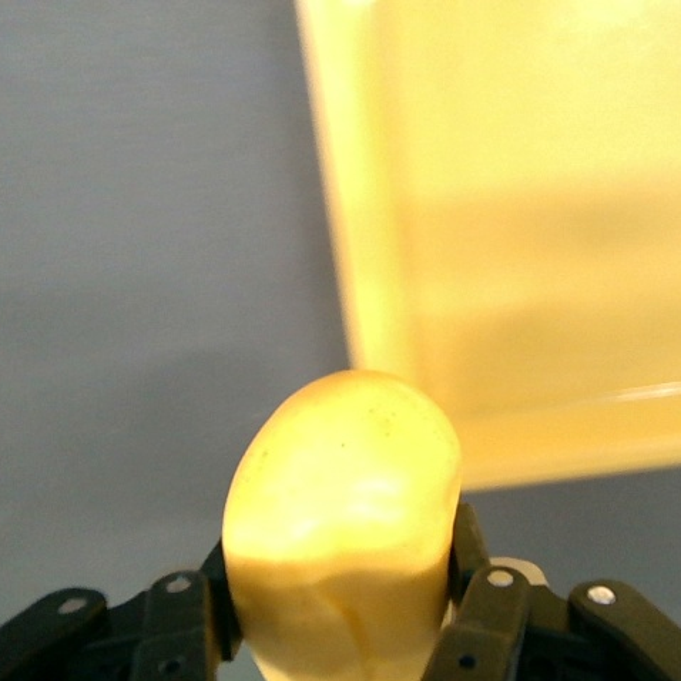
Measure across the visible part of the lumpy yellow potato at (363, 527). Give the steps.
True size ~ 5.1 cm
Opposite edges: (222, 527), (452, 527)
Size in the image = 452 - 222 = 230 px
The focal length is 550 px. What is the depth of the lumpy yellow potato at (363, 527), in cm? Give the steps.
Distance = focal length * true size / size in the image = 550 * 5.1 / 230 = 12.2 cm
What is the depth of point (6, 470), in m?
0.287
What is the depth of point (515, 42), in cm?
21.6
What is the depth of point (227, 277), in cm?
25.3
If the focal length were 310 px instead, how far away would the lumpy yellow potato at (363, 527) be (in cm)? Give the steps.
Distance = focal length * true size / size in the image = 310 * 5.1 / 230 = 6.9 cm
